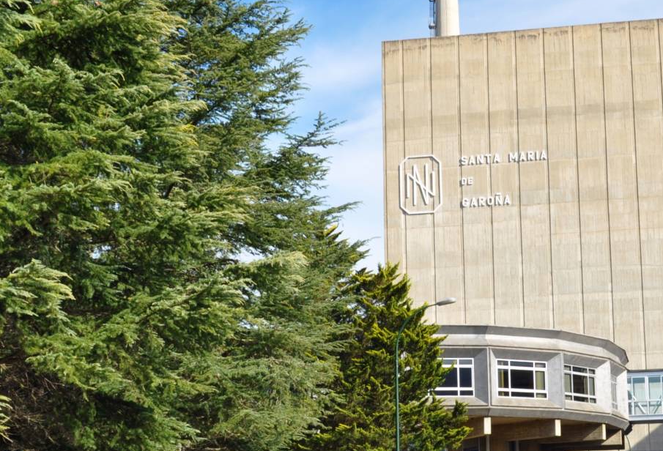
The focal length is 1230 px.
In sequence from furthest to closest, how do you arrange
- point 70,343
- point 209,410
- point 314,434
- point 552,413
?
point 552,413, point 314,434, point 209,410, point 70,343

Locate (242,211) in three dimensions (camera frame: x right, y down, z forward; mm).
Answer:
(-1621, -242, 22711)

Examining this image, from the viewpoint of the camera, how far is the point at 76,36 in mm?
20072

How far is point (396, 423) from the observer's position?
4241 cm

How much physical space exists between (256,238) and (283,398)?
398 cm

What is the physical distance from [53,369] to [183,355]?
16.6 feet

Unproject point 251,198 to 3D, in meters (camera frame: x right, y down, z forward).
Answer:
(-1.79, -0.61, 27.83)

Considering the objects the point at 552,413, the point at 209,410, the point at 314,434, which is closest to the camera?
the point at 209,410

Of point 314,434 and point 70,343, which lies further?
point 314,434

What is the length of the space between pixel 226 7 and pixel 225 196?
39.4 feet

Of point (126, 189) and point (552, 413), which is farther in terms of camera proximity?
point (552, 413)

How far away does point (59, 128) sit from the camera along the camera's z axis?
17.8 meters

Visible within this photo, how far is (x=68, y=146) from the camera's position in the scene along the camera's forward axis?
18.1 meters

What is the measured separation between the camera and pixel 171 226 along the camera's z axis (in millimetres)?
19844

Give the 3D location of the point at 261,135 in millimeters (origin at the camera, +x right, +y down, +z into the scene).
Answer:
(-1768, -2280, 31677)

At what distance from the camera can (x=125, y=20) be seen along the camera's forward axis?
19.8 meters

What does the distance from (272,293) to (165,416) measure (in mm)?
6231

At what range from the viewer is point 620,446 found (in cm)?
7004

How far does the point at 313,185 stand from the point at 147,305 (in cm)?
1511

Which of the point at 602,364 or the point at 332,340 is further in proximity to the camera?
the point at 602,364

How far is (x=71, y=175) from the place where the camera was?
17959 millimetres

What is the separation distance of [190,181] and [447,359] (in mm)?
34323

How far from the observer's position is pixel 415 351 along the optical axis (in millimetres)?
47040
